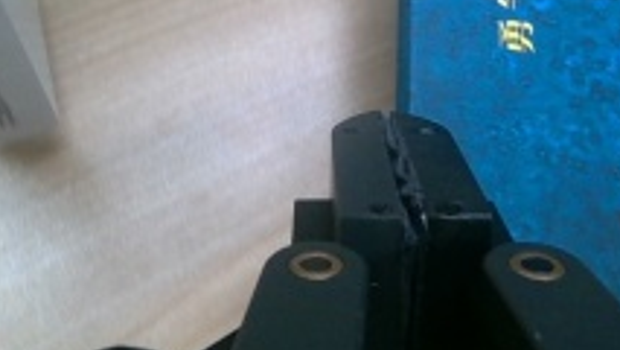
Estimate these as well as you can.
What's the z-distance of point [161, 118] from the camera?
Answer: It's 13.5 centimetres away.
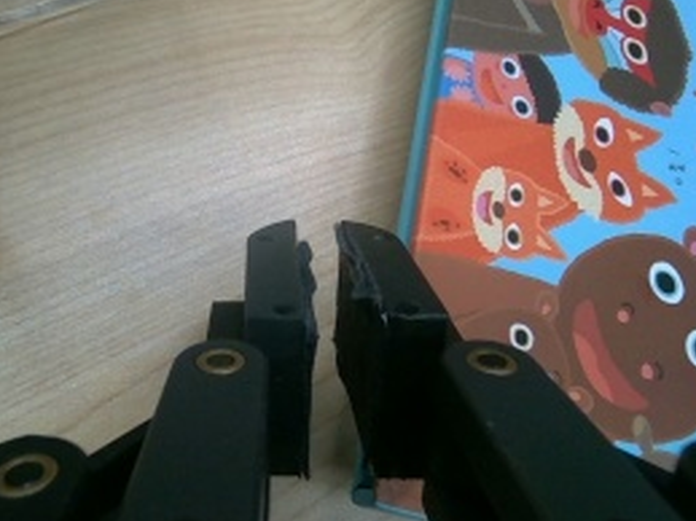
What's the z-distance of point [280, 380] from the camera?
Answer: It's 7.7 centimetres away.
